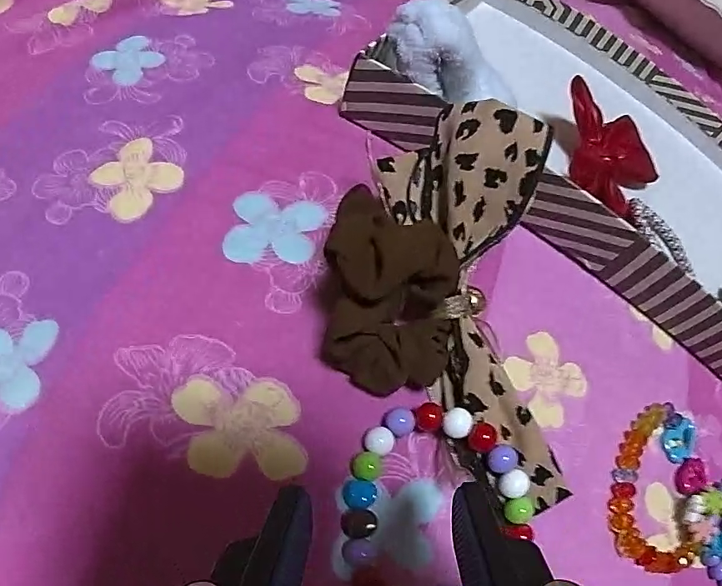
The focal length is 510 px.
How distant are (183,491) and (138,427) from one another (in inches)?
0.96

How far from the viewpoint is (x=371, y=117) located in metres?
0.230

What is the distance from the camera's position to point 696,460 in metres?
0.192

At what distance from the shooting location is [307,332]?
17.6 centimetres

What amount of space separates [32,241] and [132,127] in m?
0.069

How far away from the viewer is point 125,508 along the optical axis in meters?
0.131

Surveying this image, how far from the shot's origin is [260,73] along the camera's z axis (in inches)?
9.49

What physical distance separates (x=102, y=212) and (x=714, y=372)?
30.1cm

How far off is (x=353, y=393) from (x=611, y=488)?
111mm

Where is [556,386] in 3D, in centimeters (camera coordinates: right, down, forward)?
(7.9, 3.6, 19.4)

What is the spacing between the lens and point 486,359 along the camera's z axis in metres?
0.168

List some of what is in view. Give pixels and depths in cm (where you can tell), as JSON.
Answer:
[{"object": "leopard-print bow", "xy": [467, 181], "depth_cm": 16.4}, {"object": "multicoloured bead bracelet", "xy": [383, 443]}, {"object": "brown scrunchie", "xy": [383, 305], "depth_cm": 15.6}]

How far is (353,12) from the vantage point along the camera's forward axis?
0.298 m

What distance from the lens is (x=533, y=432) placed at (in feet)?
0.521

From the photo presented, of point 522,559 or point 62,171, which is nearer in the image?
point 522,559

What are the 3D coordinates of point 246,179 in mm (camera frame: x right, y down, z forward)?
(-47, -47, 203)

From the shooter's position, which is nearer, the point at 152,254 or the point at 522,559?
the point at 522,559

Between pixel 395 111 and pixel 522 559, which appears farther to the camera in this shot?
pixel 395 111
